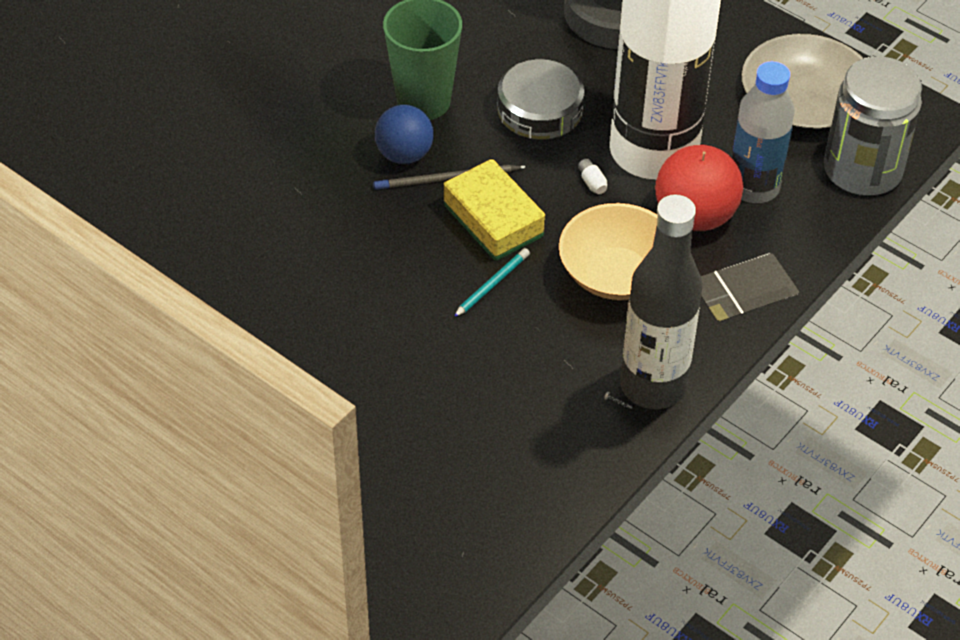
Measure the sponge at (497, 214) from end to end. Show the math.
True span ~ 9.3 cm
Opposite edges: (461, 174), (525, 244)
Apparent span = sqrt((525 - 461)**2 + (244 - 174)**2) = 95 px
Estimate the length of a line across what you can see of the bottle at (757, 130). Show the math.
True span ~ 4.9 cm
Opposite edges: (737, 127), (789, 137)
Apparent span = sqrt((789 - 737)**2 + (137 - 127)**2) = 53 px
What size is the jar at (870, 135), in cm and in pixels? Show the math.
True span ~ 13.2 cm
Opposite edges: (856, 192), (889, 58)
Apparent span = sqrt((889 - 856)**2 + (192 - 58)**2) = 138 px
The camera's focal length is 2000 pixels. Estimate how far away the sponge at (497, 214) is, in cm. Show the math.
Distance from the camera = focal length * true span / apparent span = 2000 * 9.3 / 95 = 195.8 cm
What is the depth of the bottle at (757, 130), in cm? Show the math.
Distance from the camera = focal length * true span / apparent span = 2000 * 4.9 / 53 = 184.9 cm
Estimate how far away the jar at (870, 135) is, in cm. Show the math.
Distance from the camera = focal length * true span / apparent span = 2000 * 13.2 / 138 = 191.3 cm
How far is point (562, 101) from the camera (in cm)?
196.3
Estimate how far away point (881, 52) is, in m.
3.241
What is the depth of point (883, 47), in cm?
324.8
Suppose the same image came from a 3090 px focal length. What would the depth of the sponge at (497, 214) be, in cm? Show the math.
Distance from the camera = focal length * true span / apparent span = 3090 * 9.3 / 95 = 302.5 cm
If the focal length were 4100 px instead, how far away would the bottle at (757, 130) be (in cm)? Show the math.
Distance from the camera = focal length * true span / apparent span = 4100 * 4.9 / 53 = 379.1 cm
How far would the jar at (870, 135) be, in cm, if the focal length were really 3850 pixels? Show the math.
Distance from the camera = focal length * true span / apparent span = 3850 * 13.2 / 138 = 368.3 cm
